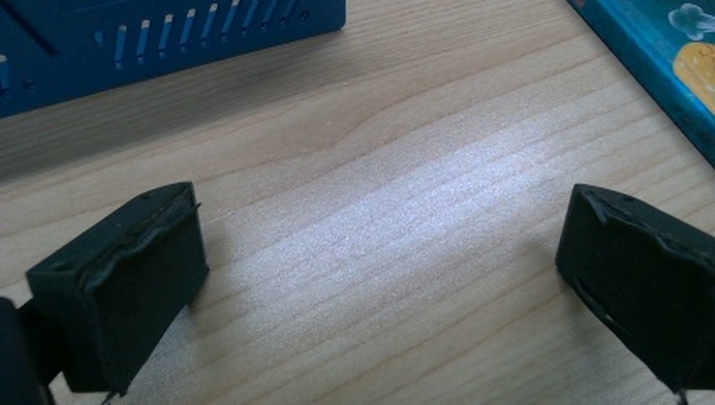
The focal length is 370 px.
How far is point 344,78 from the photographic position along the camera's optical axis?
12.1cm

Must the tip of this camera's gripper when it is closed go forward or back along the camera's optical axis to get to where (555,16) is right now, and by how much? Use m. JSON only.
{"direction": "forward", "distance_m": 0.023}

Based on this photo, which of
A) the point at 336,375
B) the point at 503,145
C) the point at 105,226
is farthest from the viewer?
the point at 503,145

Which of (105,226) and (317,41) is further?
(317,41)

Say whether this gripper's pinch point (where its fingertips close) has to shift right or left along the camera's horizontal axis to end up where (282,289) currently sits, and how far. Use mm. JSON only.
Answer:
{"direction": "left", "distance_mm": 29}

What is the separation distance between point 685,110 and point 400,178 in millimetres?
92

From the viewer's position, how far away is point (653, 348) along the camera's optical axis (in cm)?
6.4

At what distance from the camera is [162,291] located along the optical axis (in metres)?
0.070

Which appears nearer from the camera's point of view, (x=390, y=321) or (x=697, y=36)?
(x=390, y=321)

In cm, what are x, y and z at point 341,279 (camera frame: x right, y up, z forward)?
(-0.4, -2.0, 9.5)

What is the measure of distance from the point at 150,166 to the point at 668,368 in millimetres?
128

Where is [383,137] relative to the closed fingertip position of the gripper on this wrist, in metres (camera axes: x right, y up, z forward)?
(-0.002, 0.022, 0.001)

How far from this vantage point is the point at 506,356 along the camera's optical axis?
3.49 inches

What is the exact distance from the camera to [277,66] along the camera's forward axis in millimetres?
122

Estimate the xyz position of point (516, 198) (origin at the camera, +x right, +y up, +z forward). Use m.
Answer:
(0.046, 0.001, 0.105)

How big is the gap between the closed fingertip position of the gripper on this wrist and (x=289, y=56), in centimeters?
6.3

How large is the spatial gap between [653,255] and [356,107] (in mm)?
84

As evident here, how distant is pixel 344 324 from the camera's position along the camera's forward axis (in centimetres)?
9.1

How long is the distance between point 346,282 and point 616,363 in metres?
0.069

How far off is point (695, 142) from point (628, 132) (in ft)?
0.064

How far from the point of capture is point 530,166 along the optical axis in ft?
0.359

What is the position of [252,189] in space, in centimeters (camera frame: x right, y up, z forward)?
(-3.0, 0.4, 10.5)

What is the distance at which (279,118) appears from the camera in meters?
0.114

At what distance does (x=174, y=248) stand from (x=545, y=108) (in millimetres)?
114

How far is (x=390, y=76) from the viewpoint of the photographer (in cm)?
12.2

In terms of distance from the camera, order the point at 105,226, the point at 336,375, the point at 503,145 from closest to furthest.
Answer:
the point at 105,226, the point at 336,375, the point at 503,145

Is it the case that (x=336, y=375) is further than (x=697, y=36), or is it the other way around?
(x=697, y=36)
